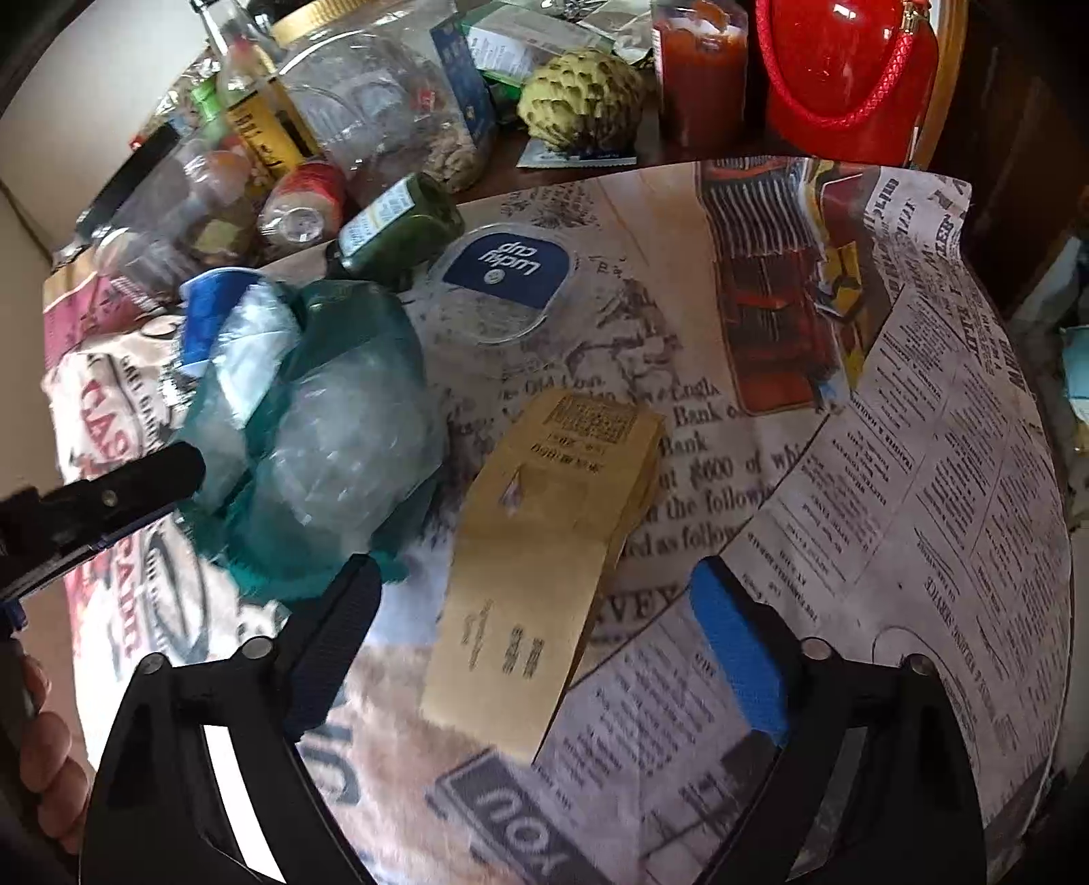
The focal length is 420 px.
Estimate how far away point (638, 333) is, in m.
0.157
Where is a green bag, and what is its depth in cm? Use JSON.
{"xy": [327, 422], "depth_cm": 10.7}
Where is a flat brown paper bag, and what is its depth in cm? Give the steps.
Location: (544, 545)
Opposite edges: (456, 528), (597, 591)
Span in the image = sqrt((597 - 456)^2 + (591 - 528)^2) = 154 px
Physical span: about 3.9 cm
Depth = focal length * physical span / span in the image = 420 * 3.9 / 154 = 10.6 cm
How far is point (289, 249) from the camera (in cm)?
21.5
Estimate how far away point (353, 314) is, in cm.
11.4
